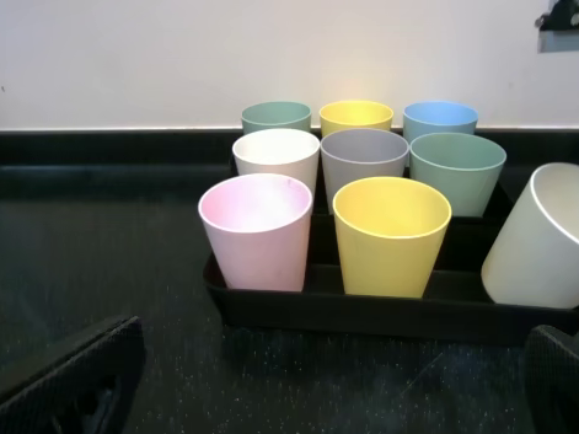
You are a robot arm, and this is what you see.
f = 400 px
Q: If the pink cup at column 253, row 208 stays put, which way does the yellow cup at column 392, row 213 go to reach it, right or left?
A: Left
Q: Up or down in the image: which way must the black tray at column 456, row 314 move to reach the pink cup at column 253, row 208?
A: Up
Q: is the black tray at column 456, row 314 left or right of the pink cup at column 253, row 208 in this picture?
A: Right
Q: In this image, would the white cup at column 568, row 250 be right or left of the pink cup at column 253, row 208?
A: Right
